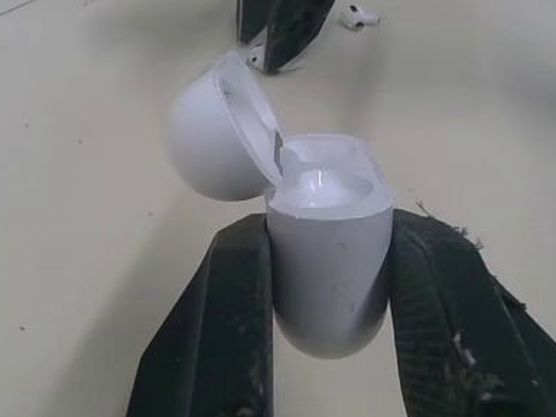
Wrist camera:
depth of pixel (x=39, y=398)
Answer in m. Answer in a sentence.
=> Pixel (x=39, y=398) appears at a camera distance of 0.15m.
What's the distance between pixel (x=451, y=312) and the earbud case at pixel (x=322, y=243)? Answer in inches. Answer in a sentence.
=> The Euclidean distance from pixel (x=451, y=312) to the earbud case at pixel (x=322, y=243) measures 1in.
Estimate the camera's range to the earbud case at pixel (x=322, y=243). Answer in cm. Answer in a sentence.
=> In this image, the depth of the earbud case at pixel (x=322, y=243) is roughly 8cm.
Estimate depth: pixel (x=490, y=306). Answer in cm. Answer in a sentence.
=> From the viewpoint of this photo, pixel (x=490, y=306) is 7cm away.
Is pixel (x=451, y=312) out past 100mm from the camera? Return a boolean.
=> False
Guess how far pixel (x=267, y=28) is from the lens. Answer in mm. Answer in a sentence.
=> Seen from the camera, pixel (x=267, y=28) lies at a depth of 284mm.
